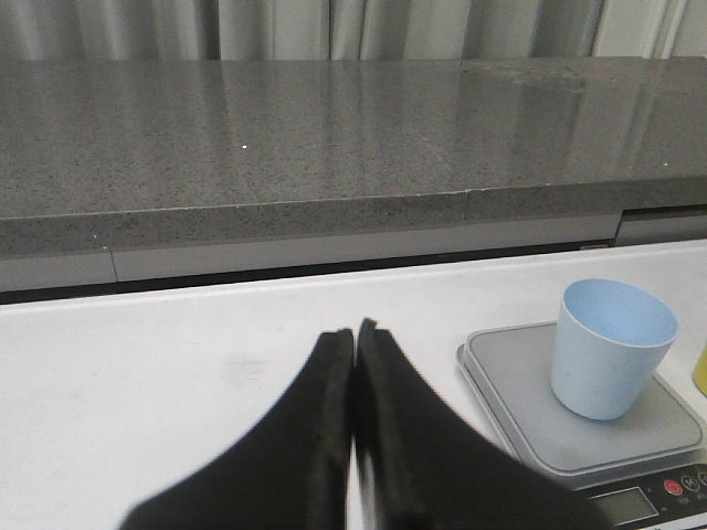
camera-to-surface at [493, 182] distance: 60.5 cm
nearer the camera, the surface at [176, 346] or the surface at [583, 140]: the surface at [176, 346]
the surface at [671, 335] depth (from camera): 35.4 cm
lens-to-surface at [608, 61] distance: 117.3 cm
